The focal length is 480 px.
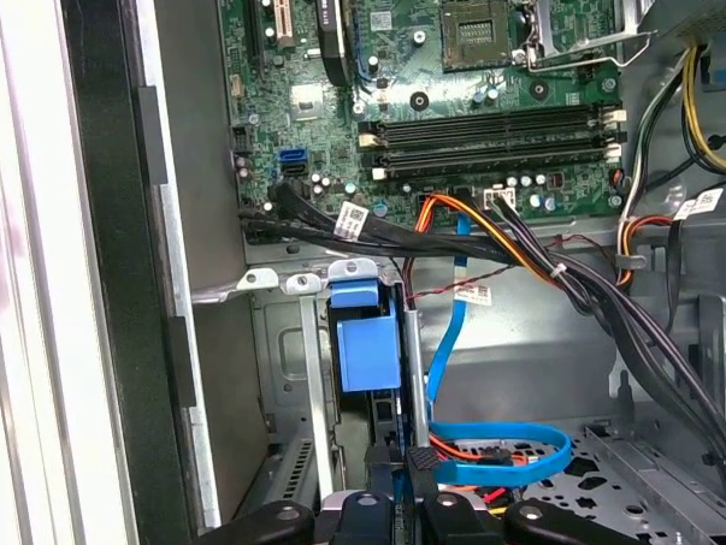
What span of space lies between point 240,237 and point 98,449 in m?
0.194

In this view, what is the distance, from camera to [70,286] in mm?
338

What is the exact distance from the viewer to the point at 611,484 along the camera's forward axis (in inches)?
10.22

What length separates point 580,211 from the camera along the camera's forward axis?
1.003ft

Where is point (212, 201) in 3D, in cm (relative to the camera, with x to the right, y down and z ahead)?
(-7.9, -3.7, 25.2)

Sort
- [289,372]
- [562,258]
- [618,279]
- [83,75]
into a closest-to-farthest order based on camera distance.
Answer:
[83,75] < [562,258] < [618,279] < [289,372]

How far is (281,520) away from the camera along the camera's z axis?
4.04 inches

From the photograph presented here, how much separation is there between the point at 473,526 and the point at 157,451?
0.112 meters

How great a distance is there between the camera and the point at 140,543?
0.162 meters

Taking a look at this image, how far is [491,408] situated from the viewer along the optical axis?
1.097ft

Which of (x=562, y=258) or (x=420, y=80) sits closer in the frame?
(x=562, y=258)

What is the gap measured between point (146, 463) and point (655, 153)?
1.101 feet

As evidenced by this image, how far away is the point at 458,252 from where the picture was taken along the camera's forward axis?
257mm

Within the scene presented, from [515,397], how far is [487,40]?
0.238 metres

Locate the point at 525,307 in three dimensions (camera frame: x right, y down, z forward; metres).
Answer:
(0.113, 0.024, 0.328)

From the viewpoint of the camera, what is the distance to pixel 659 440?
28.7 cm

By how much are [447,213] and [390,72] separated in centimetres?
9.7

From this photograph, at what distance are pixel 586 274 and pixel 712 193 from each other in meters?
0.069

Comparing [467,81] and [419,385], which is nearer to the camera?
[419,385]

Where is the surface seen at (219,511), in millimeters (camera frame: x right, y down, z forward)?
(-52, 86, 169)

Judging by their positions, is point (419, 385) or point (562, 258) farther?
point (562, 258)

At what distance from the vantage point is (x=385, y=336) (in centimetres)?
17.2

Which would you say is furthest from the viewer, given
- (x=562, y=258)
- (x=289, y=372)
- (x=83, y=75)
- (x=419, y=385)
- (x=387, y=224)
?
(x=289, y=372)
